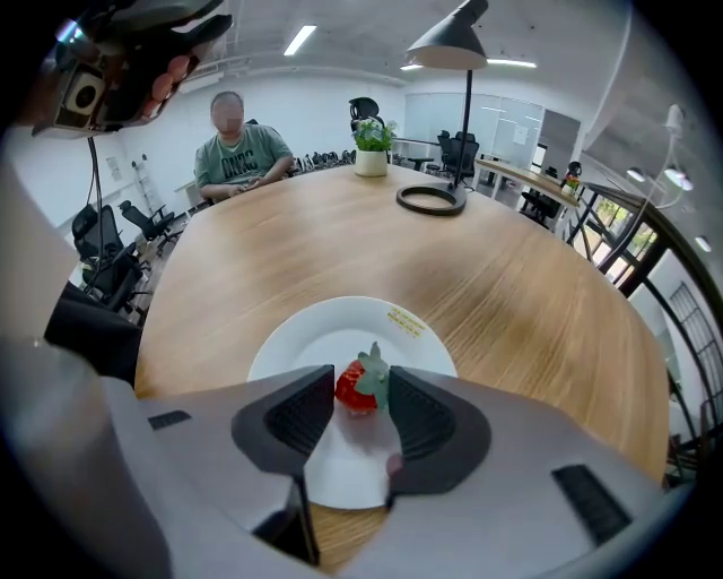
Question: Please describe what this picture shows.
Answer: The picture shows a wide-angle view of an office-like room in which a gripper is positioned over a white plate on a wooden table, with a strawberry between its jaws, a lamp and a potted plant on the table, and a person seated on the far side.

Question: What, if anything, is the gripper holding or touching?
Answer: The gripper appears to be holding a red strawberry with a green leafy top between its jaws.

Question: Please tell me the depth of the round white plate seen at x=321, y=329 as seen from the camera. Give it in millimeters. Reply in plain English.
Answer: Maybe 139 millimeters.

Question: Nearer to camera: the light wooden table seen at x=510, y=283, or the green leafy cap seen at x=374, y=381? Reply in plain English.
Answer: Looks like the green leafy cap.

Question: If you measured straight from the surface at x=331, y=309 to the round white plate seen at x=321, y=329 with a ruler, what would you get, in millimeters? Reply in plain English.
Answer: ~20 millimeters

